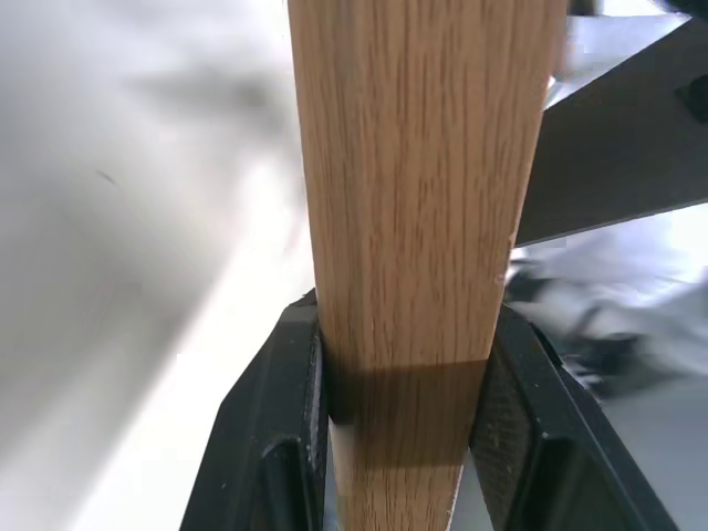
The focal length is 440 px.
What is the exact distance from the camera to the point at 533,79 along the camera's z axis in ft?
0.18

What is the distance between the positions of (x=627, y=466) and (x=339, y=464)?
0.173 ft

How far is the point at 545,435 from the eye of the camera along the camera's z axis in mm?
58

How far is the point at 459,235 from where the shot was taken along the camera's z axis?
60 mm

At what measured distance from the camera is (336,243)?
6.2cm

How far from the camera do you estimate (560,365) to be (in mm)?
67

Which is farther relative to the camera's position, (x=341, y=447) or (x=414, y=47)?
(x=341, y=447)

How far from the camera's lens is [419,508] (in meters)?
0.09

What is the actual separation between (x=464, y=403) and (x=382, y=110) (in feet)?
0.16

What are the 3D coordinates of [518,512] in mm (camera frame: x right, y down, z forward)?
(25, 37, 64)

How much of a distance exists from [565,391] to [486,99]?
42mm

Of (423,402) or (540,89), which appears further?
(423,402)

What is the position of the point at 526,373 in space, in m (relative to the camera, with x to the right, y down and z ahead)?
(0.025, 0.016, 0.064)

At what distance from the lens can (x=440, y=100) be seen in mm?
54

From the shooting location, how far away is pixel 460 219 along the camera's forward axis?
0.06m

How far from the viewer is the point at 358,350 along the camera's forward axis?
0.07 metres

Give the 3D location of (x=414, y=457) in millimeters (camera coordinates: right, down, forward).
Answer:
(12, 36, 83)

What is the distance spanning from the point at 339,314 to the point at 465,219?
0.02m

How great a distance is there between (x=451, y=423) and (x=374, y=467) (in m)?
0.02

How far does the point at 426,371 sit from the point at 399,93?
42 mm
